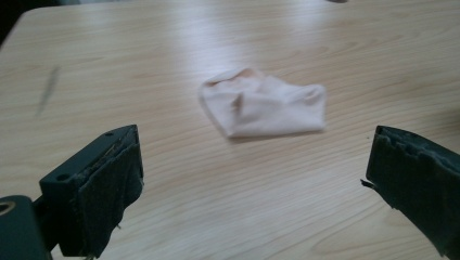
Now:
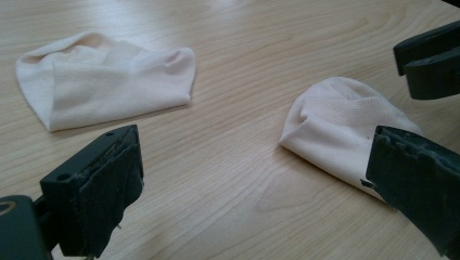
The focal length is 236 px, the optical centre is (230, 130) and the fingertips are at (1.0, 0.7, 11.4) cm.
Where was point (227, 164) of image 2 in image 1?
[357, 183]
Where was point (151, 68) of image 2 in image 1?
[296, 100]
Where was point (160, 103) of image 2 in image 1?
[302, 127]
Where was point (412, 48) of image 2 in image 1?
out of view
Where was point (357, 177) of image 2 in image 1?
out of view
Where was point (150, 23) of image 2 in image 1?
[280, 60]
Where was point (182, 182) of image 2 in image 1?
[324, 190]
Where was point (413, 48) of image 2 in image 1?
out of view
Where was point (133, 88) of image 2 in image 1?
[285, 114]
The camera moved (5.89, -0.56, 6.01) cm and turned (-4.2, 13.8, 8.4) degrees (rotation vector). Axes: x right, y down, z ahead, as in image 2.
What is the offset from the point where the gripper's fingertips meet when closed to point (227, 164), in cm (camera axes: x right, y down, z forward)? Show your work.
Same point in image 1: (357, 183)
Lens distortion: small
Without the rotation = (357, 183) rotated by (4.2, -13.8, -8.4) degrees = (295, 148)
Shift in x = 295 - 227 = 68 px
Pixels from centre = 295 - 230 = 65 px
Depth = (focal length * move right - pixels from centre * move ahead) / shift = (236 * 5.89 - 65 * 6.01) / 68 = (1390.04 - 390.65) / 68 = 999.39 / 68 = 14.7 cm
Right of the camera = (x - centre x) * depth / focal length = (227 - 230) * 14.7 / 236 = -0.2 cm
Down from the camera = (y - centre y) * depth / focal length = (164 - 130) * 14.7 / 236 = 2.1 cm
From the fingertips = (right, down, depth) - fingertips = (-0.2, 2.1, 14.7) - (1.0, 0.7, 11.4) = (-1.2, 1.4, 3.3) cm
Would the fingertips close on that exact spot? no
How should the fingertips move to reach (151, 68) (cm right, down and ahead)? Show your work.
Same point in image 1: (296, 100)
Lens distortion: small
Without the rotation = (296, 100) rotated by (4.2, -13.8, -8.4) degrees = (232, 78)
Shift in x = 232 - 151 = 81 px
Pixels from centre = 232 - 230 = 2 px
Depth = (focal length * move right - pixels from centre * move ahead) / shift = (236 * 5.89 - 2 * 6.01) / 81 = (1390.04 - 12.02) / 81 = 1378.02 / 81 = 17.0 cm
Right of the camera = (x - centre x) * depth / focal length = (151 - 230) * 17.0 / 236 = -5.7 cm
Down from the camera = (y - centre y) * depth / focal length = (68 - 130) * 17.0 / 236 = -4.5 cm
From the fingertips = (right, down, depth) - fingertips = (-5.7, -4.5, 17.0) - (1.0, 0.7, 11.4) = (-6.7, -5.2, 5.6) cm
Would the fingertips close on that exact spot? no
